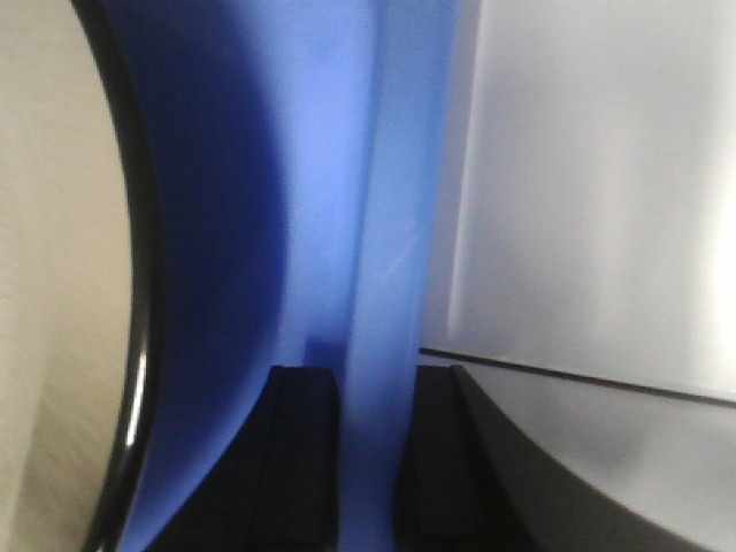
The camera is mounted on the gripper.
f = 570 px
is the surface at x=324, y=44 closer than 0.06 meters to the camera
no
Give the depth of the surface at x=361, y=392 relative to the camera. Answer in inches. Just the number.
3.8
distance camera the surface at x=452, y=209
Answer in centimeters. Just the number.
13.0
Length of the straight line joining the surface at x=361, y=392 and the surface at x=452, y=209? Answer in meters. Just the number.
0.052
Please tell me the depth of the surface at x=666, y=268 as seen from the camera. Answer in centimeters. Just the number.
11.7
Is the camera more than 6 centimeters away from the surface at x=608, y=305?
yes
